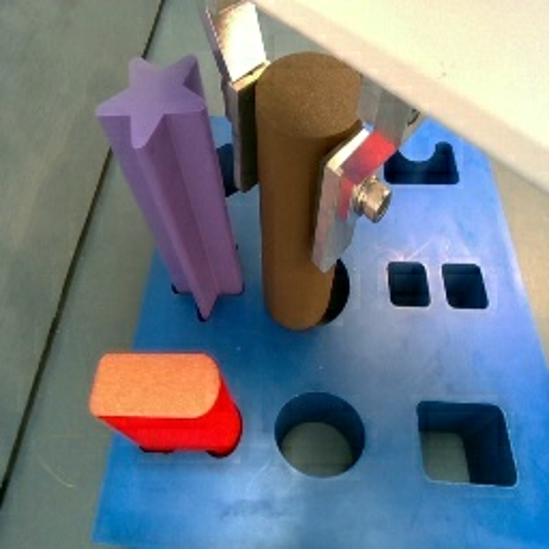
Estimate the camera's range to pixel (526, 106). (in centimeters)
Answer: 5.2 centimeters
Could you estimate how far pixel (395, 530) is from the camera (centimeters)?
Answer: 15.1 centimeters
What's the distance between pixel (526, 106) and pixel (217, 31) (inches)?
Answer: 3.8 inches
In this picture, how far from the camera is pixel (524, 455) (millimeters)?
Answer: 159 millimeters
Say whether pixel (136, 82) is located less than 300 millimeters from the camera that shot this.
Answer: yes
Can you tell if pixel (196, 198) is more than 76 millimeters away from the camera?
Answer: yes
